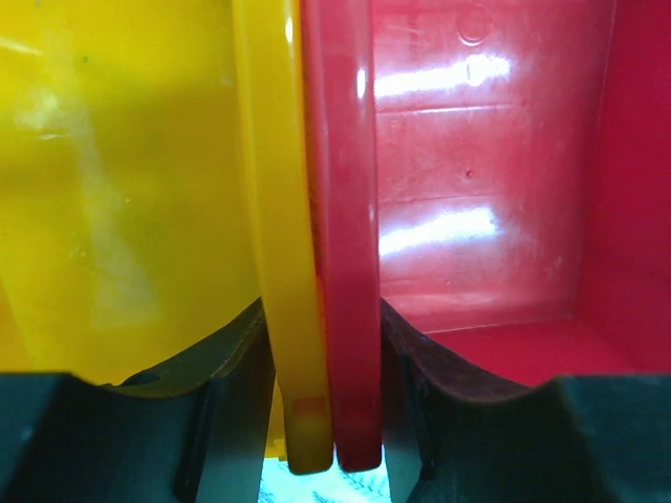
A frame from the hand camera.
the point at (352, 155) depth value - 81 mm
range to the point at (579, 53) - 167 mm
dist the point at (579, 53) to the point at (352, 155) - 145 mm
the point at (59, 280) or the point at (608, 279) in front - The point at (59, 280)
the point at (542, 183) depth estimate - 183 mm
measured depth of the point at (272, 19) - 72 mm
depth at the point at (214, 258) - 156 mm
measured distance the point at (214, 258) to the point at (542, 183) - 146 mm
